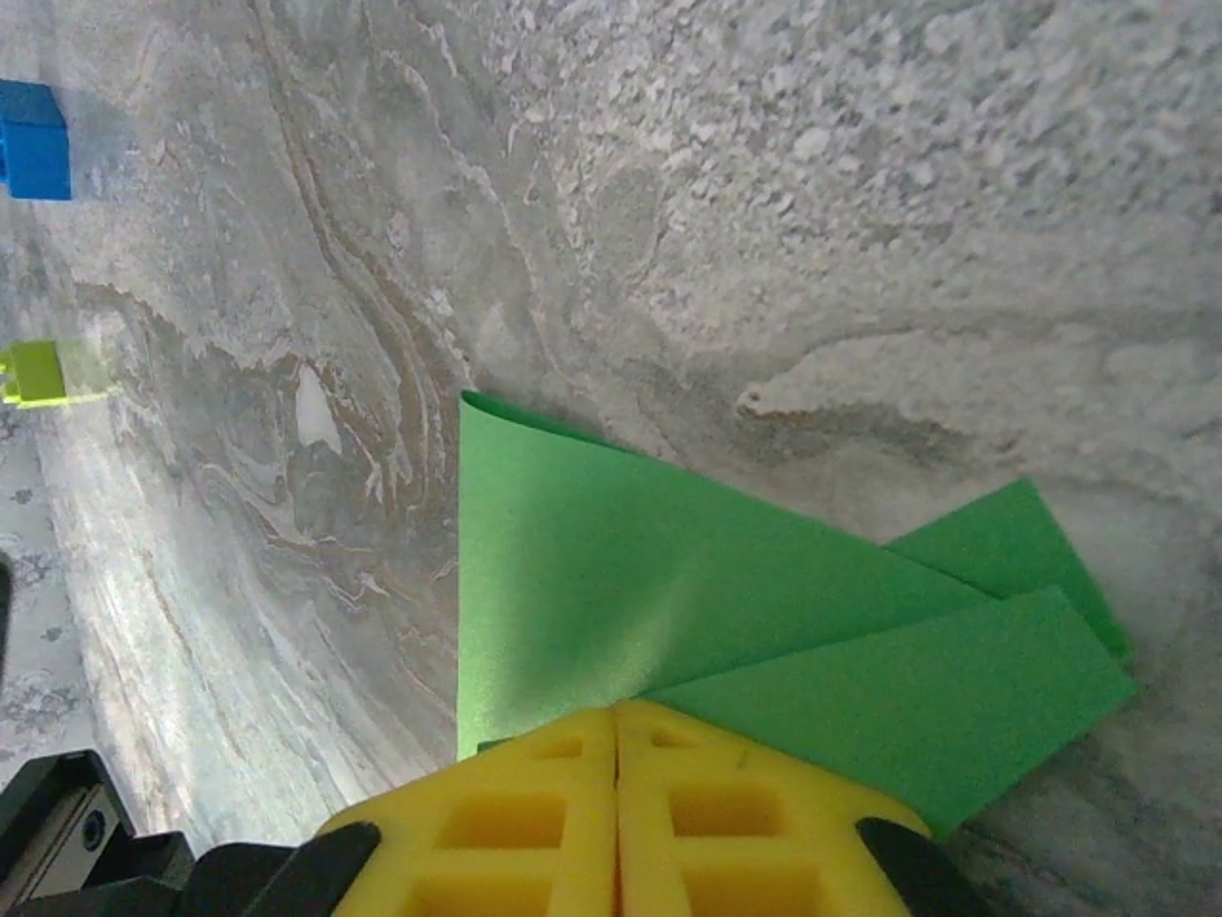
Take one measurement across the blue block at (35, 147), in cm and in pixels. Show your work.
True size ~ 4.2 cm
Endpoints: (35, 85), (35, 197)
Size in pixels = 197 - 85 = 112 px
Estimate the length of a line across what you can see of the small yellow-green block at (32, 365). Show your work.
True size ~ 3.3 cm
Endpoints: (31, 343), (35, 405)
Size in pixels = sqrt((35 - 31)**2 + (405 - 343)**2) = 62 px
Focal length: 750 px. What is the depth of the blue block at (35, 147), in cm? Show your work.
Depth = focal length * true size / size in pixels = 750 * 4.2 / 112 = 28.1 cm
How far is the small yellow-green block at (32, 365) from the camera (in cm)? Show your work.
Depth = focal length * true size / size in pixels = 750 * 3.3 / 62 = 39.9 cm
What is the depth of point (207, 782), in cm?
31.0
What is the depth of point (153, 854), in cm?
13.4
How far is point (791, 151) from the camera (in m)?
0.066
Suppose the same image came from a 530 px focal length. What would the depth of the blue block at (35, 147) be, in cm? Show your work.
Depth = focal length * true size / size in pixels = 530 * 4.2 / 112 = 19.9 cm
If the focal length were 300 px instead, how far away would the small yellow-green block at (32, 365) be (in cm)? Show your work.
Depth = focal length * true size / size in pixels = 300 * 3.3 / 62 = 16.0 cm
